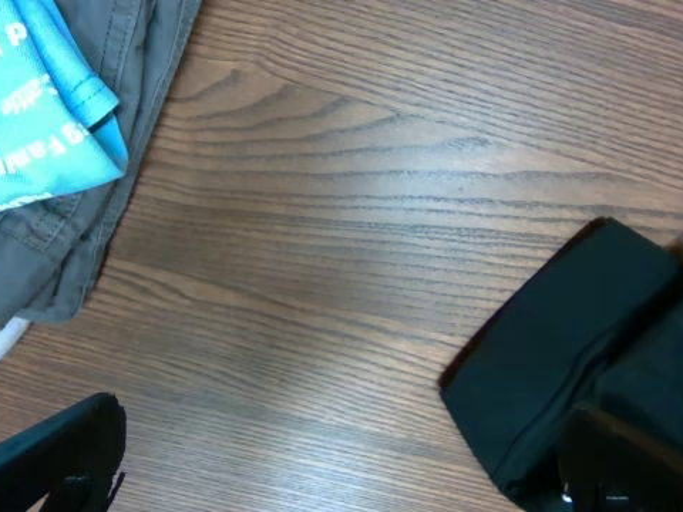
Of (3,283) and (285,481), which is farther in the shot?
(285,481)

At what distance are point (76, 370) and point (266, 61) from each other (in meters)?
0.22

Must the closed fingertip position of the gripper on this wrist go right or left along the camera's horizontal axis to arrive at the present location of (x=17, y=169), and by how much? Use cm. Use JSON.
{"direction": "left", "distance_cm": 13.6}

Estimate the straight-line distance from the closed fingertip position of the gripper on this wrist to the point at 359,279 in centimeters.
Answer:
18.4

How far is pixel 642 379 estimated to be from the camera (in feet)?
0.88

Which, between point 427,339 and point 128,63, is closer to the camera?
point 128,63

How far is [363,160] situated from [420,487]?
211 mm

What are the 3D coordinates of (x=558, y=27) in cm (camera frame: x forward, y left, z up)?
(26.2, -12.5, 13.1)

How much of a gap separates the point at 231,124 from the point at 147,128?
0.05 meters

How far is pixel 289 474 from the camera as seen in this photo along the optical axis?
293 millimetres

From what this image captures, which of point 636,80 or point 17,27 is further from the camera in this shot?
point 636,80

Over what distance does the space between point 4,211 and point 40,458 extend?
0.18m

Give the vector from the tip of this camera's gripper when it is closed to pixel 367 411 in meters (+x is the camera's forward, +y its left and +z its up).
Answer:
(0.194, -0.016, -0.064)

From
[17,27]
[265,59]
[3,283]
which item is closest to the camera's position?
[17,27]

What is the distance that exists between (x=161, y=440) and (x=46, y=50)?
0.22 meters

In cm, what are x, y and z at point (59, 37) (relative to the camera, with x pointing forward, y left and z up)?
(18.4, 11.3, 8.7)

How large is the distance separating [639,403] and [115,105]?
32.5cm

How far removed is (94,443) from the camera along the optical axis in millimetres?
85

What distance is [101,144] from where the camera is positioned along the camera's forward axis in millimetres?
210

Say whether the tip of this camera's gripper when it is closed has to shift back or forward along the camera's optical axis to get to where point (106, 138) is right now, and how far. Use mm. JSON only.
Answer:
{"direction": "forward", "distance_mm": 116}

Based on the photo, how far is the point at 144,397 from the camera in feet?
0.93

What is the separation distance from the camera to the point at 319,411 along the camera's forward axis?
288 millimetres

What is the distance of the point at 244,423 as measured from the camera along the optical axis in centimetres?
28.8

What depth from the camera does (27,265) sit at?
0.675ft

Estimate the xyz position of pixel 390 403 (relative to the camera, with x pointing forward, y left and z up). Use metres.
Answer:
(0.289, -0.031, -0.092)

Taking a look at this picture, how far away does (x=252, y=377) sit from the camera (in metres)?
0.28

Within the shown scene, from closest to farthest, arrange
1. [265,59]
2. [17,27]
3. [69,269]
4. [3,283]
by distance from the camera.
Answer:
[17,27]
[3,283]
[69,269]
[265,59]
